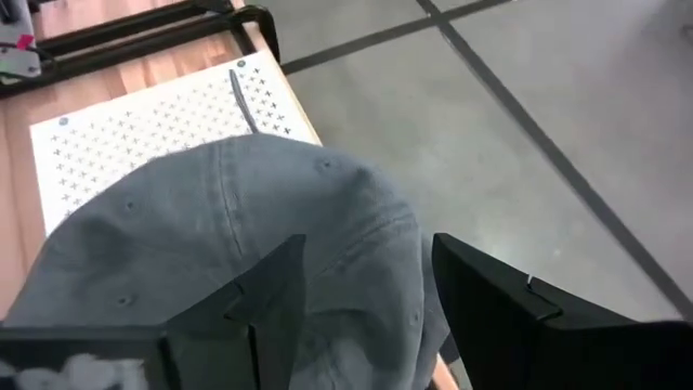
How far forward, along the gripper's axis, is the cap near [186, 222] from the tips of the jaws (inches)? 1.9 in.
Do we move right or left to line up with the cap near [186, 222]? Left, that's it.
